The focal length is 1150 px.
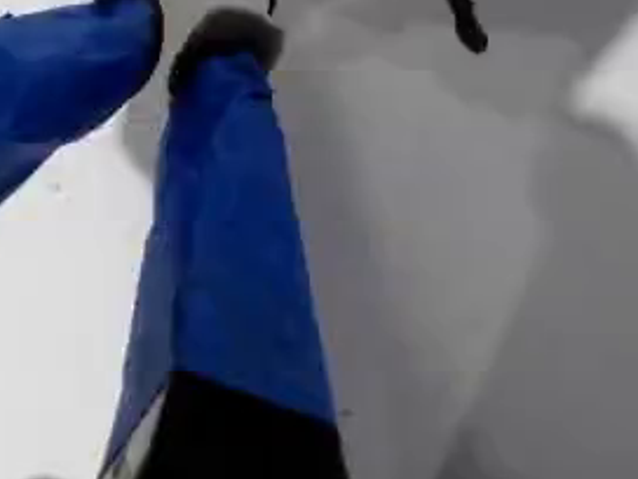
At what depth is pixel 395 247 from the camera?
184mm

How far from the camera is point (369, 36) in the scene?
17.4 centimetres

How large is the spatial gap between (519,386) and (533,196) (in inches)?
1.20

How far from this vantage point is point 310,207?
0.189 meters

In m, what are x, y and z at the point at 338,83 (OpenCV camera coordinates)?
(0.003, -0.024, 0.179)

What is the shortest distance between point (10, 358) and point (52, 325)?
0.016 meters

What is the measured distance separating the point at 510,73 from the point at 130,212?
75mm

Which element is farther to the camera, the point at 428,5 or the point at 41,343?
the point at 41,343

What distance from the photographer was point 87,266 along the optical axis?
8.49 inches

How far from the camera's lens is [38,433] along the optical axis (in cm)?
23.6

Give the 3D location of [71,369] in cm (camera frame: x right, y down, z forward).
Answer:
(-4.9, 2.6, 22.6)

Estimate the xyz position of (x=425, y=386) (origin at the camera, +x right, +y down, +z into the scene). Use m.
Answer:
(0.017, 0.023, 0.190)

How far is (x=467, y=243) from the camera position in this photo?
0.584 ft

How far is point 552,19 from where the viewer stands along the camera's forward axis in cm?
16.1

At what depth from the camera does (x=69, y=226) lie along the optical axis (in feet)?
0.705

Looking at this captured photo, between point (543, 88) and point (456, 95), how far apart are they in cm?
1.3

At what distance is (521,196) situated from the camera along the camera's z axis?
0.563 feet

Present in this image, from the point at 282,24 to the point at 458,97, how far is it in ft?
0.099
